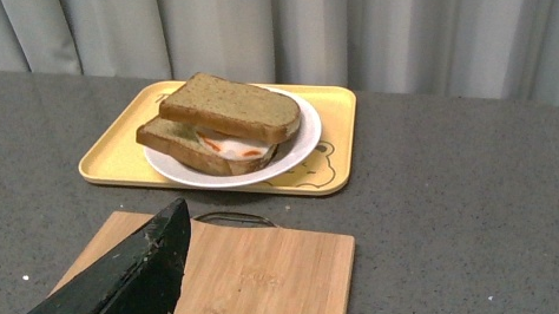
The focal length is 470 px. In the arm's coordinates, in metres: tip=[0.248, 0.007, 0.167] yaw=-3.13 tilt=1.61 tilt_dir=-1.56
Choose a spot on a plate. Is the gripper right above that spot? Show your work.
Plate: pixel (293, 152)
Going straight down, the gripper lands: below the image
Offset right in the image ≈ -0.063 m
Offset up in the image ≈ 0.370 m
Image right, in the arm's axes = (cos(yaw), sin(yaw)) = (cos(-3.13), sin(-3.13)) = (-1.000, -0.012)
Image up, in the arm's axes = (-sin(yaw), cos(yaw)) = (0.012, -1.000)
Move = offset right × image right + offset up × image up = -0.063 × (-1.000, -0.012) + 0.370 × (0.012, -1.000) = (0.067, -0.369) m
Goal = tip + move = (0.248, 0.007) + (0.067, -0.369) = (0.315, -0.362) m
Length of the move = √(0.067² + (-0.369)²) = 0.375 m
Lined up (within 0.02 m)? 0.375 ≥ 0.02, so no
